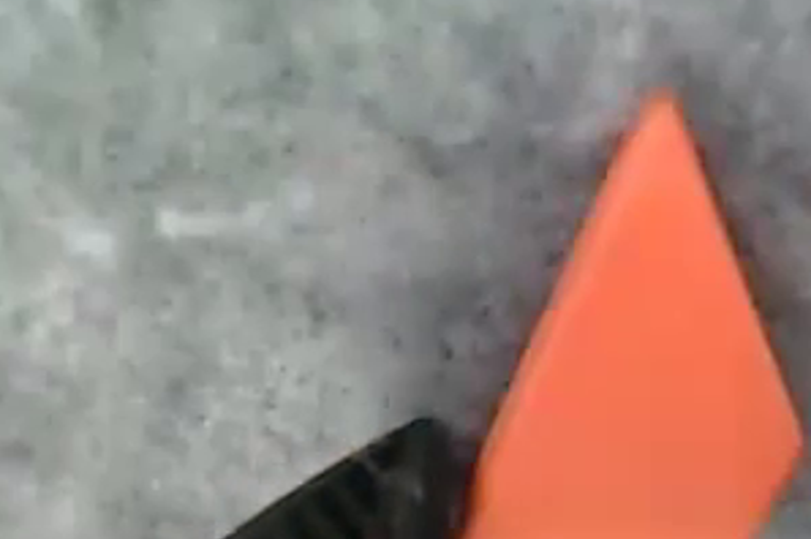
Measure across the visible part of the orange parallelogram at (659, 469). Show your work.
Real size ≈ 2.6 cm
Edge pixels: (503, 396), (767, 520)
Size in pixels = √((767 - 503)² + (520 - 396)²) = 292 px
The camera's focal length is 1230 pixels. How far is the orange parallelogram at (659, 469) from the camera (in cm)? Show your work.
Distance from the camera = focal length · real size / size in pixels = 1230 · 2.6 / 292 = 11.0 cm
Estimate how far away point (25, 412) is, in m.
0.116
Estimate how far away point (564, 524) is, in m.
0.112
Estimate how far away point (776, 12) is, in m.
0.100
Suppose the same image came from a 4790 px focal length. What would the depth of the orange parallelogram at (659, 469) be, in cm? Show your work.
Distance from the camera = focal length · real size / size in pixels = 4790 · 2.6 / 292 = 42.7 cm
